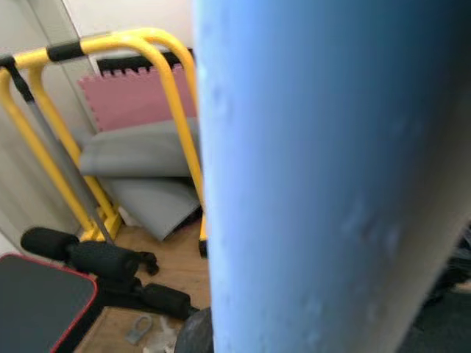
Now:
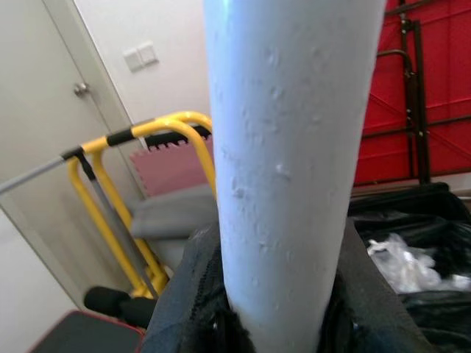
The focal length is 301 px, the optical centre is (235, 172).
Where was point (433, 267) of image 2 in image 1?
hidden
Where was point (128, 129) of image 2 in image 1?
[75, 42]
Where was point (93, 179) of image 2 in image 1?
[31, 101]
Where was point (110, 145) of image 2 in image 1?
[51, 60]
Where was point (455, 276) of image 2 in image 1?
hidden
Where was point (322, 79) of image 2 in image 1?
out of view
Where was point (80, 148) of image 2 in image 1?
[11, 59]
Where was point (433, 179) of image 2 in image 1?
hidden
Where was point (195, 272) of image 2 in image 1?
on the gripper
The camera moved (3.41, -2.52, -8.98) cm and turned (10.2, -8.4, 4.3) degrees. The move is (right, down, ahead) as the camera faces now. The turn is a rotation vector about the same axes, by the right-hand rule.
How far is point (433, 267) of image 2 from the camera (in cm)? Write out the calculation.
In image 1: hidden, so can't triangulate
Depth by eye ≈ 79.8 cm
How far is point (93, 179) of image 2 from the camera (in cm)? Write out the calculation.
In image 1: (31, 101)
Lens distortion: small
Without the rotation = (31, 101) rotated by (-10.2, 8.4, -4.3) degrees = (91, 172)
Parallax in y = 172 - 179 = -7 px, too small to triangulate
Depth by eye ≈ 89.7 cm
